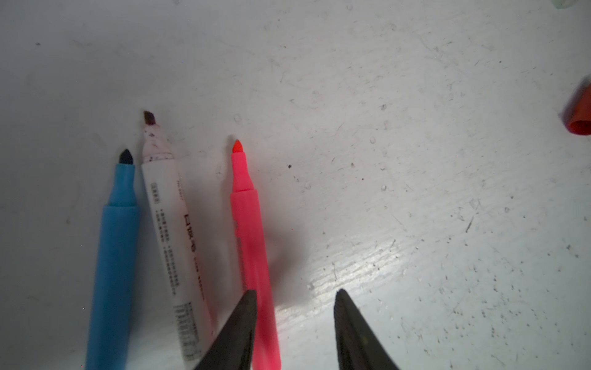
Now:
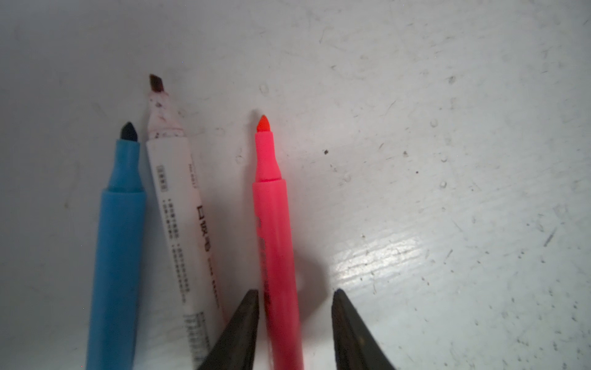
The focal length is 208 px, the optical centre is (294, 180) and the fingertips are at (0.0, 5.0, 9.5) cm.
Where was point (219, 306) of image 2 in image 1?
[204, 298]
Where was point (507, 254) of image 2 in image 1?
[438, 241]
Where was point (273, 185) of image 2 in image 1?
[247, 194]
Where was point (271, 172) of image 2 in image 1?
[245, 184]
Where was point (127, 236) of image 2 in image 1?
[124, 242]
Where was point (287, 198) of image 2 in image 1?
[258, 204]
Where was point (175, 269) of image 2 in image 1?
[166, 267]
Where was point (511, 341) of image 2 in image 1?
[449, 312]
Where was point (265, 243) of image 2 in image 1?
[242, 242]
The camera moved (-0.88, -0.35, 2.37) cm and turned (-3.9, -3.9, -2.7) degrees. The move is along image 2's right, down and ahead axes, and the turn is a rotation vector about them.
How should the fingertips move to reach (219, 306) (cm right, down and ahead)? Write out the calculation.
In image 1: (204, 298)
Lens distortion: small
Without the rotation = (204, 298) rotated by (3.9, 3.9, 2.7) degrees = (218, 273)
Shift in y = 273 - 306 = -33 px
Pixels from centre = 273 - 180 = 93 px
Depth = (focal length × move down - pixels from centre × move ahead) / shift = (208 × (-0.35) - 93 × 2.37) / (-33) = (-72.8 - 220.41) / (-33) = -293.21 / (-33) = 8.9 cm
Right of the camera ≈ -3.2 cm
Down from the camera ≈ 5.0 cm
Offset = (right, down, depth) - fingertips = (-3.2, 5.0, 8.9) - (0.0, 5.0, 9.5) = (-3.2, 0.0, -0.6) cm
Between the fingers? maybe
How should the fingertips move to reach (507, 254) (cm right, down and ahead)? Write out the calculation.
In image 1: (438, 241)
Lens distortion: small
Without the rotation = (438, 241) rotated by (3.9, 3.9, 2.7) degrees = (454, 236)
Shift in x = 454 - 507 = -53 px
Pixels from centre = 454 - 294 = 160 px
Depth = (focal length × move right - pixels from centre × move ahead) / shift = (208 × (-0.88) - 160 × 2.37) / (-53) = (-183.04 - 379.2) / (-53) = -562.24 / (-53) = 10.6 cm
Right of the camera ≈ 10.9 cm
Down from the camera ≈ 3.5 cm
Offset = (right, down, depth) - fingertips = (10.9, 3.5, 10.6) - (0.0, 5.0, 9.5) = (10.9, -1.5, 1.1) cm
Between the fingers? no
